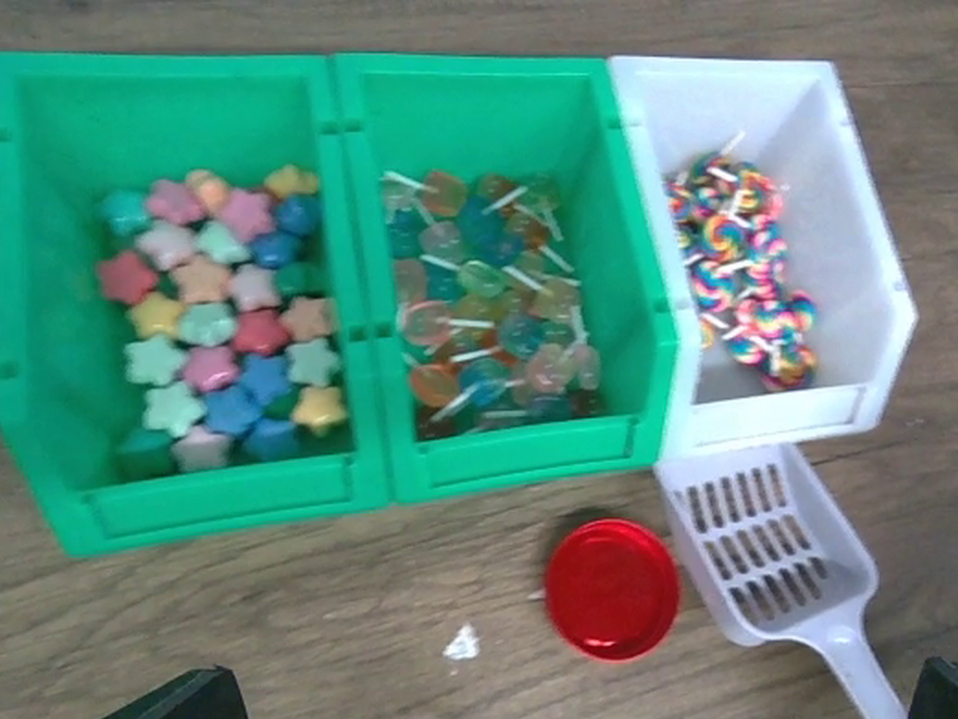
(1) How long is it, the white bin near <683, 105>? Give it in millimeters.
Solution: about 187 mm
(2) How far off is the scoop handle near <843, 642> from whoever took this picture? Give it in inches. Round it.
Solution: about 13 in
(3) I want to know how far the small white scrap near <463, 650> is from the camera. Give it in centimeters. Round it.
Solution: about 32 cm
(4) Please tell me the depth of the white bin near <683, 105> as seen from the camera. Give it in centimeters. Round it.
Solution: about 36 cm
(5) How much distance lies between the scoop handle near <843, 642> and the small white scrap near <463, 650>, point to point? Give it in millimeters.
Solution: about 177 mm
